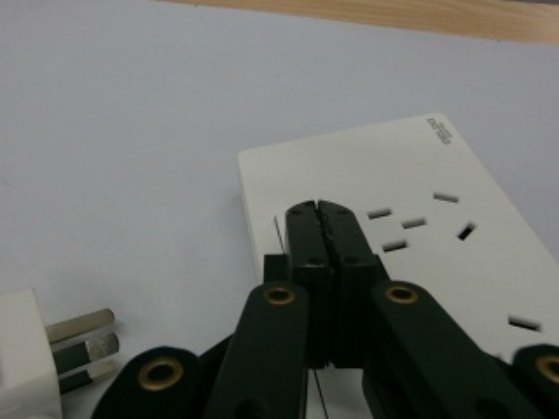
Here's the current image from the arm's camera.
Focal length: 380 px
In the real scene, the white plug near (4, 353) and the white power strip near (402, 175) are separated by 126 millimetres, point to point.
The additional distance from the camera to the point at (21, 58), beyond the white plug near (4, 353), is 153 millimetres.
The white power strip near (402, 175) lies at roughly 132 millimetres from the camera.
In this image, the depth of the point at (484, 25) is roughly 270 millimetres.
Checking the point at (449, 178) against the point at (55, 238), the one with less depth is the point at (449, 178).
